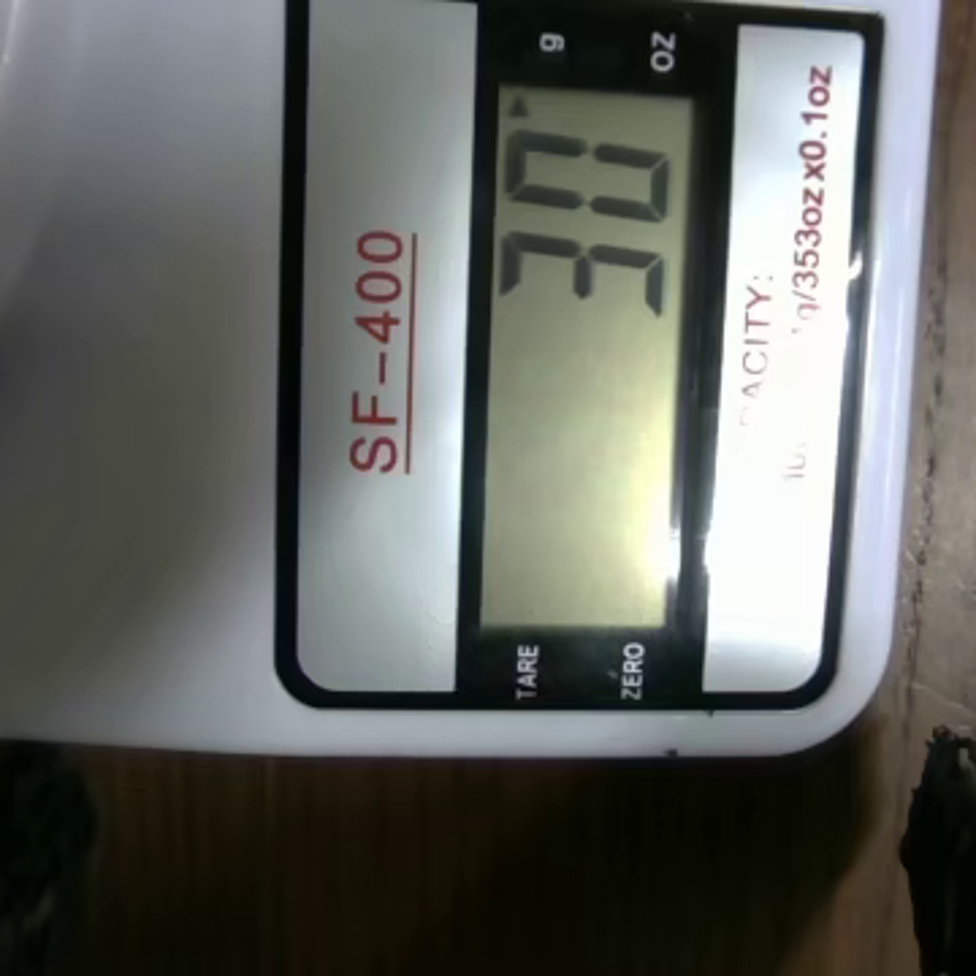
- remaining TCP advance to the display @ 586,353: 13mm
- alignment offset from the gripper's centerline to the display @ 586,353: 9mm to the right, 46mm up
